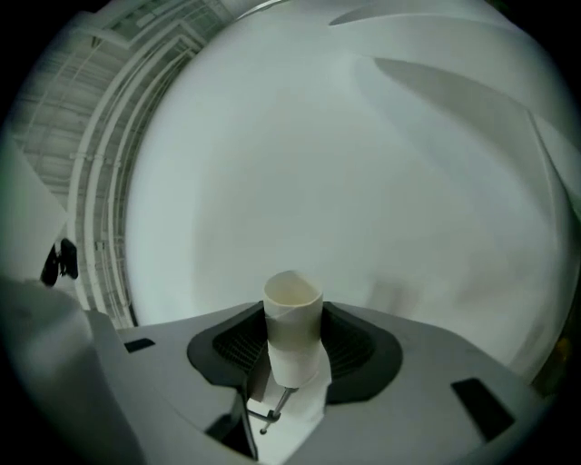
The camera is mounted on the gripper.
- lens-to-bare cardboard tube near x=293, y=328 distance: 8.1 centimeters.
- distance camera to the surface at x=175, y=283: 28.6 centimeters.
- deeper object, the surface at x=186, y=161 vs the surface at x=398, y=157: The surface at x=186, y=161.
- camera range to the surface at x=403, y=284: 13.6 centimeters.
- the surface at x=209, y=289 depth estimate: 23.7 centimeters.
